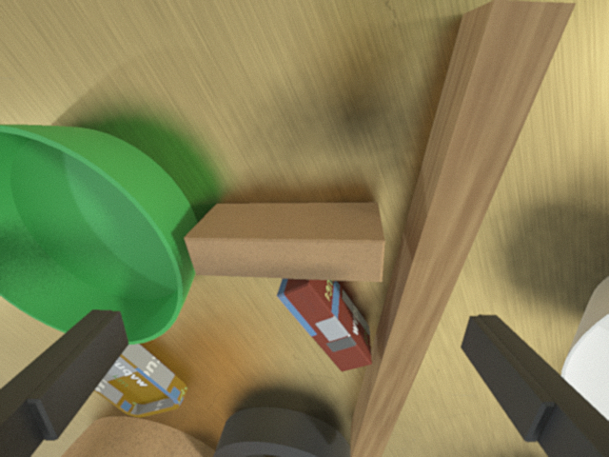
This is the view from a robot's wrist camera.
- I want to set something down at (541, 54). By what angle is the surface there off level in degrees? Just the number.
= 0
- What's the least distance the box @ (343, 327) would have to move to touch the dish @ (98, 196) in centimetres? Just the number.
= 4.1
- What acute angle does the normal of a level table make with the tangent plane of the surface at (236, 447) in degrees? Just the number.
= 88
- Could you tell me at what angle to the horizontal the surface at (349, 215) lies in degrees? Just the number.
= 90
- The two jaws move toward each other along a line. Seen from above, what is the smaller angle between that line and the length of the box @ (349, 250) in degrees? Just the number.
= 6
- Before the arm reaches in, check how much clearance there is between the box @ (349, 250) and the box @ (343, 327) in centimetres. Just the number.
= 0.8
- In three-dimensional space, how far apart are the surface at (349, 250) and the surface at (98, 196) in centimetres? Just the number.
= 12.5
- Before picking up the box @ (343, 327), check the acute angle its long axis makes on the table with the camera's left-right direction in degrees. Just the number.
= 57
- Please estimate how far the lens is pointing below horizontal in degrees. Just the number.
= 59
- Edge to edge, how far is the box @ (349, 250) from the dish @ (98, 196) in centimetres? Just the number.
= 0.7
